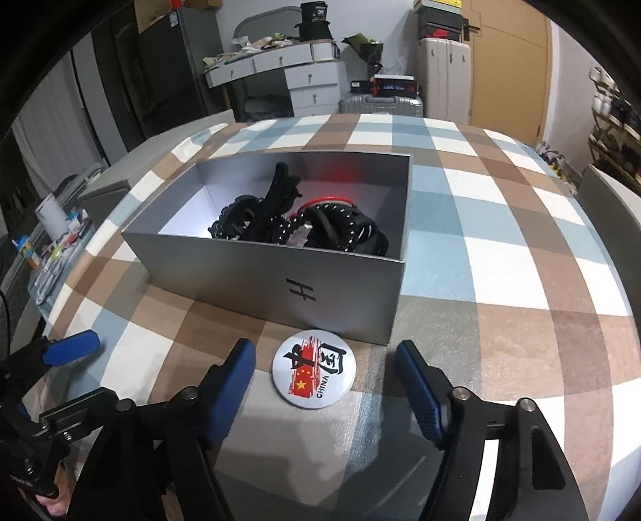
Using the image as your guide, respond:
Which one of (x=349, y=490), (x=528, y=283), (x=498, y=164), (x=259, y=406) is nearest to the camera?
(x=349, y=490)

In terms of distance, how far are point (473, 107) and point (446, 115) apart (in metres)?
0.643

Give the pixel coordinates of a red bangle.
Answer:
(329, 199)

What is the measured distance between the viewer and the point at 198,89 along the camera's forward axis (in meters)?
1.247

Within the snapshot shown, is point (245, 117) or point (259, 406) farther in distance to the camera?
point (245, 117)

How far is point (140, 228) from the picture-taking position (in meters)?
0.142

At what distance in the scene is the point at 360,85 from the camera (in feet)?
3.617

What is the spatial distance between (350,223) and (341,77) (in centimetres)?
170.3

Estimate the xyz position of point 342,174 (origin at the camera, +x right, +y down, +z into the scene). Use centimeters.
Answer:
(1.1, -7.1, 15.9)

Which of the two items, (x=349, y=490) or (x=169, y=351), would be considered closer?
(x=349, y=490)

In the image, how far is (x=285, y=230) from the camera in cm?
14.6

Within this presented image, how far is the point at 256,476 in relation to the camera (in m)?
0.088

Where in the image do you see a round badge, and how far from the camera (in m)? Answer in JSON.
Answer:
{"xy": [315, 369], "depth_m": 0.117}

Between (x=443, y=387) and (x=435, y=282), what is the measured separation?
0.286 feet

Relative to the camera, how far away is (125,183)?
30.9 cm

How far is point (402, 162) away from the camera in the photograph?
138 millimetres

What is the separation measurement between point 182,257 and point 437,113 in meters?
1.621

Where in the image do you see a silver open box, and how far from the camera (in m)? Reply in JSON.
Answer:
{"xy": [281, 277], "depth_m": 0.104}

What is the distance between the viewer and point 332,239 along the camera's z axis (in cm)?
12.7

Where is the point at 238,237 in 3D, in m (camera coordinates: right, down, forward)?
(-0.060, -0.028, 0.160)
